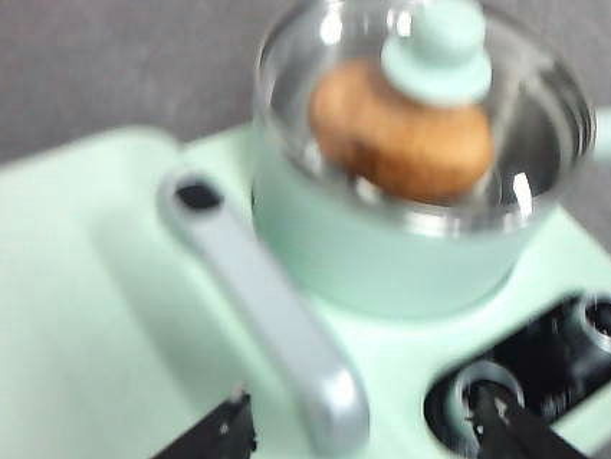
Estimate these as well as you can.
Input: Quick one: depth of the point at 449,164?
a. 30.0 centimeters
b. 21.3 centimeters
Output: a. 30.0 centimeters
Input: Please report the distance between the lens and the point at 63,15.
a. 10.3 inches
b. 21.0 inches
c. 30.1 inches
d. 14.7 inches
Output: b. 21.0 inches
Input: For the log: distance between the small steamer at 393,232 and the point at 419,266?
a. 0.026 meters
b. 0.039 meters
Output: a. 0.026 meters
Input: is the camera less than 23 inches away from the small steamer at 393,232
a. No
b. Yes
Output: b. Yes
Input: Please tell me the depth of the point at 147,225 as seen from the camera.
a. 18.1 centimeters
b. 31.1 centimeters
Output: b. 31.1 centimeters
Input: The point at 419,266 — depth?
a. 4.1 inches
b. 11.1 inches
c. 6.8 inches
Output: b. 11.1 inches
